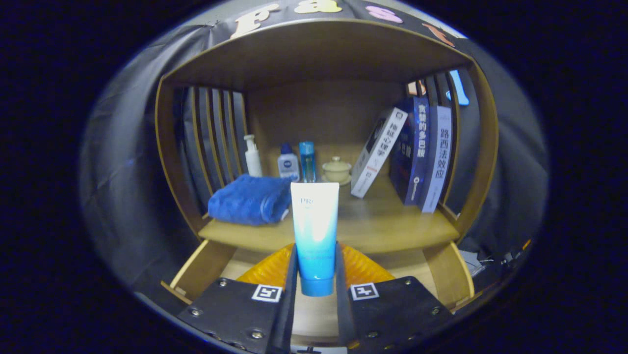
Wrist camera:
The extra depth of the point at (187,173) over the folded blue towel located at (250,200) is 277 mm.
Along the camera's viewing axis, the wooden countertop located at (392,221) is 285 mm out.
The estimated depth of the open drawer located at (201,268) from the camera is 218 mm.
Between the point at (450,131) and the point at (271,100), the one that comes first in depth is the point at (450,131).
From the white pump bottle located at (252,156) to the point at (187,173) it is 440 mm.
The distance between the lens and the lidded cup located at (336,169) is 420 mm.
